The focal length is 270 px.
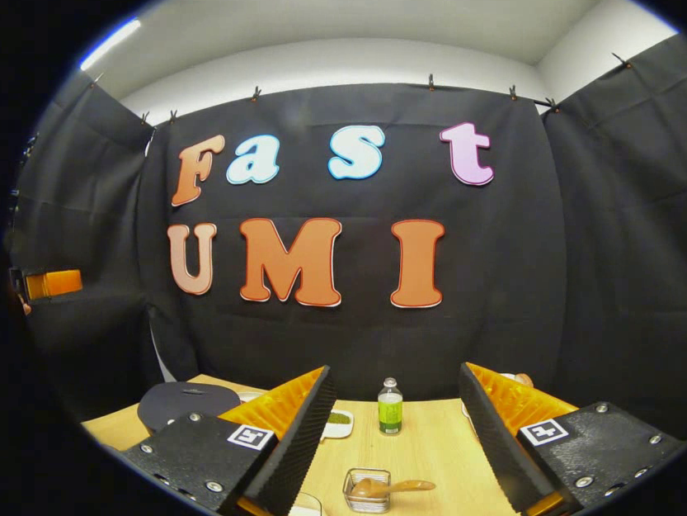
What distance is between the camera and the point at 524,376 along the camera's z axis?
442mm

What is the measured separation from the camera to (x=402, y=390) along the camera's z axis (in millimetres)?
742

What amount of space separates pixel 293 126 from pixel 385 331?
0.864m

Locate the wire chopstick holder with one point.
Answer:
[367, 491]

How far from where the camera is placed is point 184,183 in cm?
87.1

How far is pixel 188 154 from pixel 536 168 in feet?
4.453

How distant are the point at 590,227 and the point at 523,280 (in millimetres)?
333

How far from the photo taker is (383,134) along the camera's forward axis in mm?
818

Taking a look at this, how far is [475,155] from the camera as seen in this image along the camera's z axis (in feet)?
2.498

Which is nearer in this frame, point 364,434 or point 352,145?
point 364,434

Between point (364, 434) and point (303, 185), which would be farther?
point (303, 185)

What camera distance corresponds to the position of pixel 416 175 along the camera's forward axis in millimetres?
778

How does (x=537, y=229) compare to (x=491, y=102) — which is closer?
(x=537, y=229)

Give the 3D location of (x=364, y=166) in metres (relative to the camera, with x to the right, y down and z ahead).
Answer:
(0.061, -0.335, 0.811)

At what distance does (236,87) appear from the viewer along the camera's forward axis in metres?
0.893

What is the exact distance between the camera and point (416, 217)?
30.30 inches

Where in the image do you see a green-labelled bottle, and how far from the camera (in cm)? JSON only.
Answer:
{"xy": [391, 406], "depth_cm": 53.9}

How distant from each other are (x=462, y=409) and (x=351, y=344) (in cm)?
41.3

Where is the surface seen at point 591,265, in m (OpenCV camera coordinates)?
(0.790, 0.037, 0.577)
